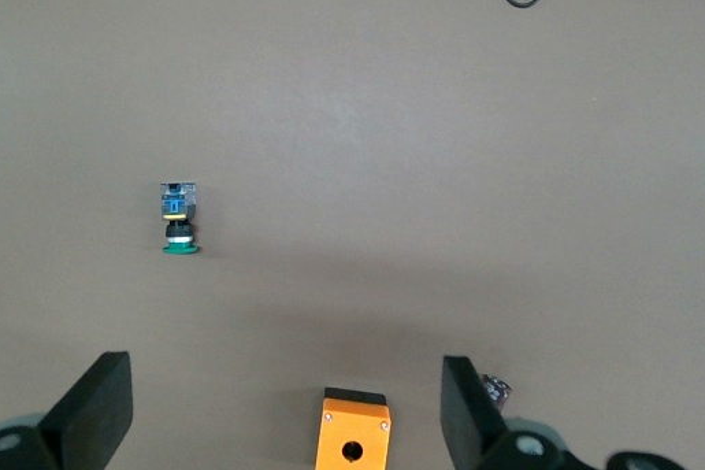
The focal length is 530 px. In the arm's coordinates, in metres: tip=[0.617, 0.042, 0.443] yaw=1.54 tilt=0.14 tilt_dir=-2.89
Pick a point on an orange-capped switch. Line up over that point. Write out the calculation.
Orange-capped switch: pixel (355, 421)
Spot straight below the gripper: (329, 236)
Error right in the picture ≈ 0.026 m
Error up in the picture ≈ -0.188 m
Picture right, in the arm's axes = (cos(yaw), sin(yaw)) = (cos(1.54), sin(1.54)) = (0.031, 1.000)
Picture up, in the arm's axes = (-sin(yaw), cos(yaw)) = (-1.000, 0.031)
Move = error right · picture right + error up · picture up = 0.026 · (0.031, 1.000) + (-0.188) · (-1.000, 0.031) = (0.189, 0.020) m
Target = tip + move = (0.617, 0.042) + (0.189, 0.020) = (0.806, 0.062) m
Distance to move = √(0.189² + 0.020²) = 0.190 m
Already lined up (within 0.02 m)? 0.190 ≥ 0.02, so no
